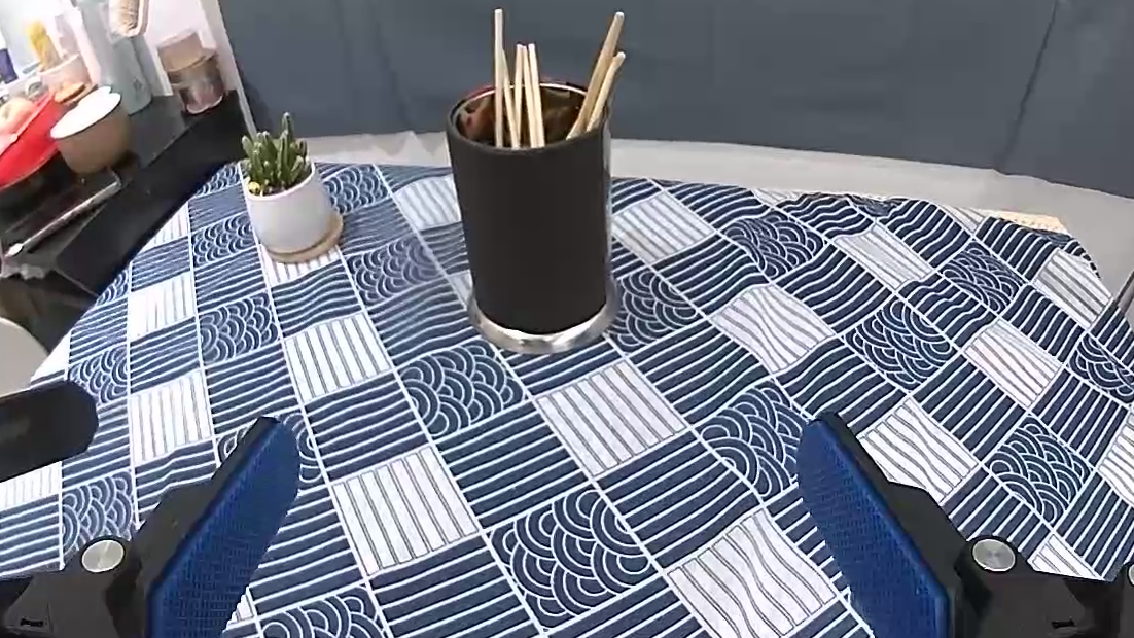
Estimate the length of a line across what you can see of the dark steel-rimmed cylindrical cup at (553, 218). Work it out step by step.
Actual size ≈ 9.5 cm
Edge pixels: (462, 222), (607, 216)
Size in pixels = sqrt((607 - 462)^2 + (222 - 216)^2) = 145 px
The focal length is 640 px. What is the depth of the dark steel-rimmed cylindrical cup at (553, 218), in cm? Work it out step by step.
Distance = focal length * actual size / size in pixels = 640 * 9.5 / 145 = 41.9 cm
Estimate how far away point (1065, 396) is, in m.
0.352
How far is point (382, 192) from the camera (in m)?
0.637
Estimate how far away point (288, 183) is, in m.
0.533
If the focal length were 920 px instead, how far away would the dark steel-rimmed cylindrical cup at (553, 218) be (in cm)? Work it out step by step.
Distance = focal length * actual size / size in pixels = 920 * 9.5 / 145 = 60.3 cm
